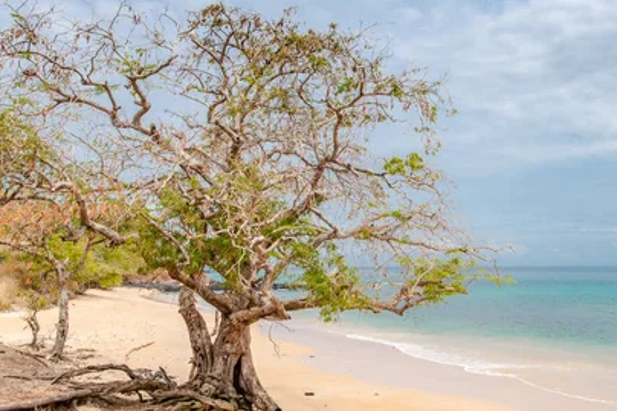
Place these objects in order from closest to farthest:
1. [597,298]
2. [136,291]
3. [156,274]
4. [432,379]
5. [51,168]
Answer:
[51,168] → [156,274] → [432,379] → [136,291] → [597,298]

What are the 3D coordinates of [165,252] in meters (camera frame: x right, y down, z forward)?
(-1.81, 0.59, 8.65)

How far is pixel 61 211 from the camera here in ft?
27.7

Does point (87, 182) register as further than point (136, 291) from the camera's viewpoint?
No

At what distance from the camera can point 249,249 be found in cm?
778

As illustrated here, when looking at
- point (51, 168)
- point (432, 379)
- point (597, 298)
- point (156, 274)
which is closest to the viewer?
point (51, 168)

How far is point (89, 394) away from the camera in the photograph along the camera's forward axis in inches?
347

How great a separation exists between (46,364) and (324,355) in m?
9.27

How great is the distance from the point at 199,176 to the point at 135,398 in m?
3.58

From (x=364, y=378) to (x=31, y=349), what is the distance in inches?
271

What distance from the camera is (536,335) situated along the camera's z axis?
25.5m

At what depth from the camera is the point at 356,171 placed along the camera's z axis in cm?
926

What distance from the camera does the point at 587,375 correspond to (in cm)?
1625

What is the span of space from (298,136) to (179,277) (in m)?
2.44

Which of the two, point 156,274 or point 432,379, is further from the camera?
point 432,379

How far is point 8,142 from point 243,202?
2.68 meters

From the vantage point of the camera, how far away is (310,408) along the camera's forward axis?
11.3 m

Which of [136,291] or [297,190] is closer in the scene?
[297,190]

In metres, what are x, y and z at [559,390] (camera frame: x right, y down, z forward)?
(5.43, 3.99, 14.21)

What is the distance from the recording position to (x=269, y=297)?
28.2 feet

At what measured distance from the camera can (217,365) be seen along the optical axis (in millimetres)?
9534

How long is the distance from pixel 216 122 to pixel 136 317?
59.2ft

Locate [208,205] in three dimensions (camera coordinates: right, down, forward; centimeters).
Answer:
(-127, -1, 862)
